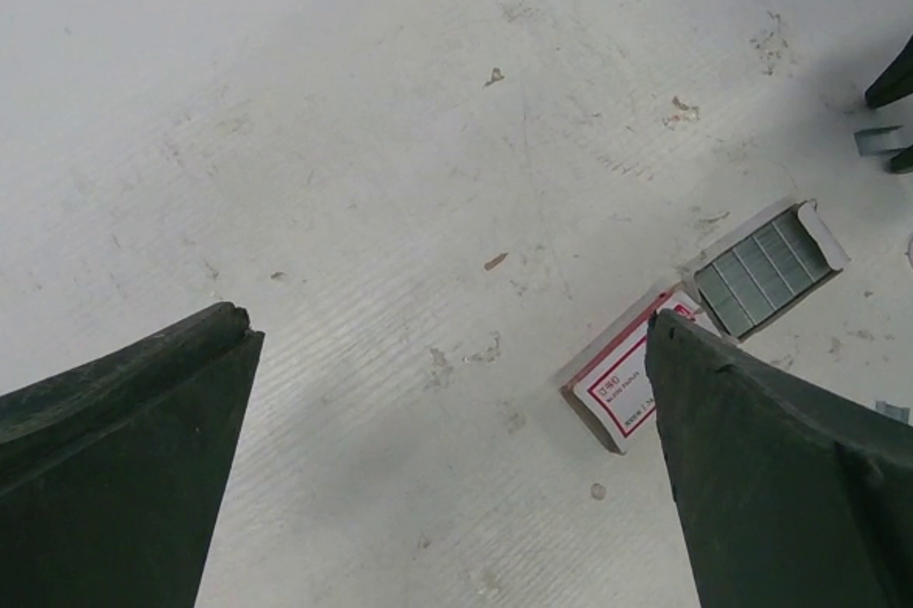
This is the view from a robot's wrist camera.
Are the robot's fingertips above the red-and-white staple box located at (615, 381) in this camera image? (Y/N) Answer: Y
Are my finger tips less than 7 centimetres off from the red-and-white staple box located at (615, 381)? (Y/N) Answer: N
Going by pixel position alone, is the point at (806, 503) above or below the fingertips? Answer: below
